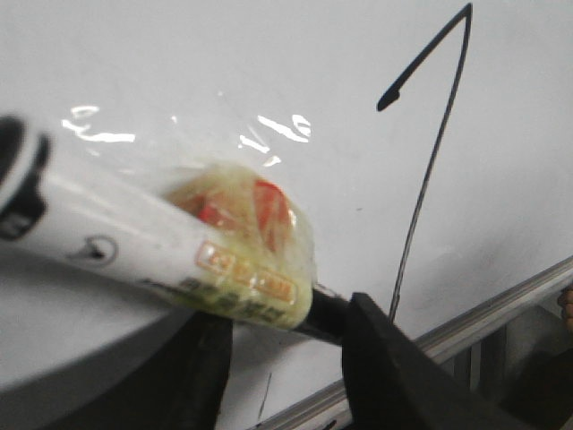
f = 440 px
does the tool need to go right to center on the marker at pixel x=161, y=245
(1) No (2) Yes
1
